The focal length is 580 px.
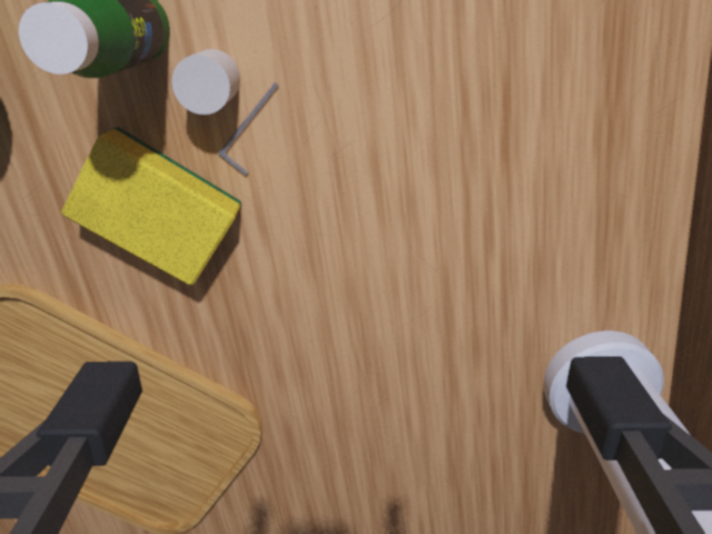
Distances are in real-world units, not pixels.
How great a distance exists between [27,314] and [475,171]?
13.90 inches

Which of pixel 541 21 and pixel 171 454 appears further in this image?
pixel 171 454

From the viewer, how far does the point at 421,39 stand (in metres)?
0.370

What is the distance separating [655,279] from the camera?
1.457ft

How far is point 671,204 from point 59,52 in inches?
15.55

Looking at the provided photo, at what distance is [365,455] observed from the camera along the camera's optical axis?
1.692ft

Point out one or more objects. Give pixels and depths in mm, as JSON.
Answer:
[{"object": "sponge", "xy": [150, 205], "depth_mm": 382}, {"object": "cylinder", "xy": [206, 81], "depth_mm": 344}, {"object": "bottle", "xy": [94, 35], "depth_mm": 271}, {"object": "tray", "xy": [164, 432], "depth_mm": 499}, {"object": "hex key", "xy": [243, 128], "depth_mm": 389}]

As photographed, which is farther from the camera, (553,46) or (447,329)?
(447,329)

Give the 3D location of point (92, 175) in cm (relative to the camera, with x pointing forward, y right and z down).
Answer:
(37.3, -16.8, -5.8)

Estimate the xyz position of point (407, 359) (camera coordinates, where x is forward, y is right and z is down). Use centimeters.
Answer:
(47.3, 4.2, 7.5)

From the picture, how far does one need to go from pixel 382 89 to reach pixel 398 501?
0.368 m

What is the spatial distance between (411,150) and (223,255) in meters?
0.157

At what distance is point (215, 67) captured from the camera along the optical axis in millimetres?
340

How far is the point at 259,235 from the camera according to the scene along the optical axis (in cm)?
42.6

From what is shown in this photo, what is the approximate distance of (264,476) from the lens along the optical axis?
525 millimetres

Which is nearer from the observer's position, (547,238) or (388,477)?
(547,238)

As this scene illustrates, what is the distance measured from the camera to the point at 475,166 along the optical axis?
0.405 m

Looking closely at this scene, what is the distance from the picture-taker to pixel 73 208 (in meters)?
0.382
